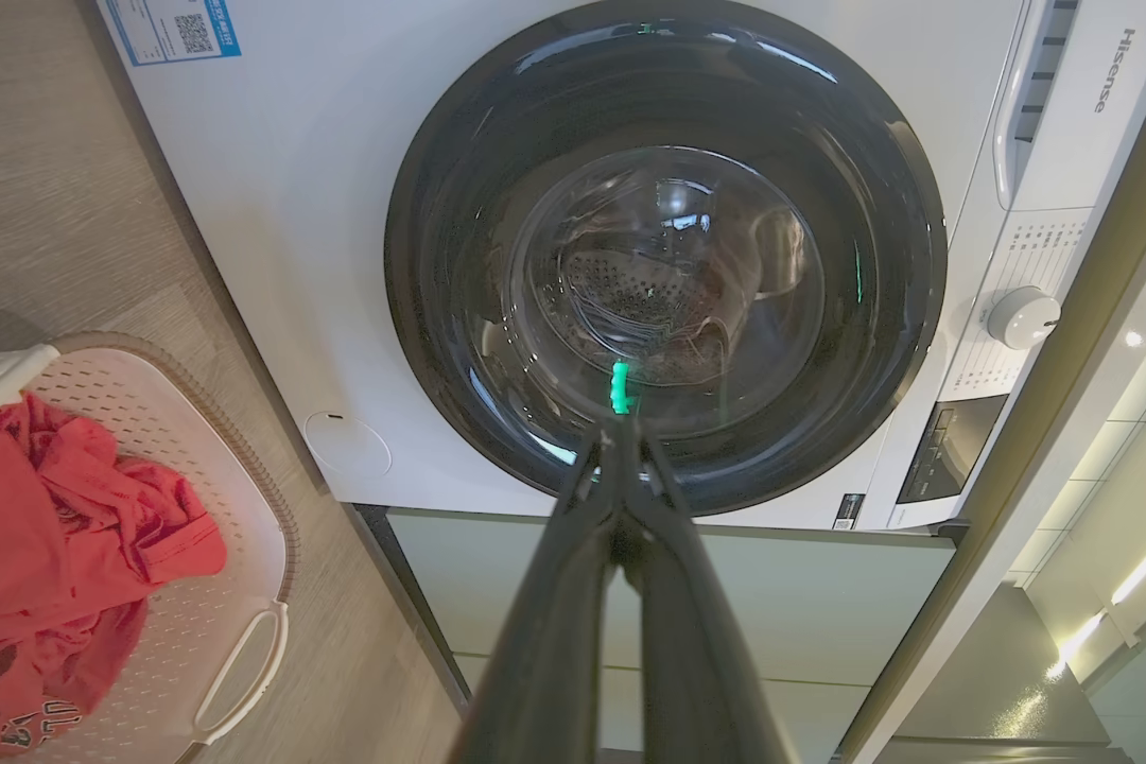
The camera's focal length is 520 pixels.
[request] please estimate depth for the laundry basket seen at (99,380)
(Unit: inches) Spell it out.
[reply] Thirteen inches
[request] will need to grip the white knob seen at (1023,316), how wide is it
(Unit: inches) Spell it out.
[reply] Two inches
[request] Depth estimate for the white knob seen at (1023,316), please. (Unit: inches) Spell it out.
[reply] Sixteen inches
[request] What's the 3D distance the laundry basket seen at (99,380) to the white washing machine seen at (745,205) in inches? Spell it out.
[reply] Nineteen inches
[request] Can you tell how far the white washing machine seen at (745,205) is from the camera in inches? Spell it out.
[reply] Seventeen inches
[request] Report the depth value at the white handle seen at (203,733). (Unit: inches) Spell it out.
[reply] Fourteen inches
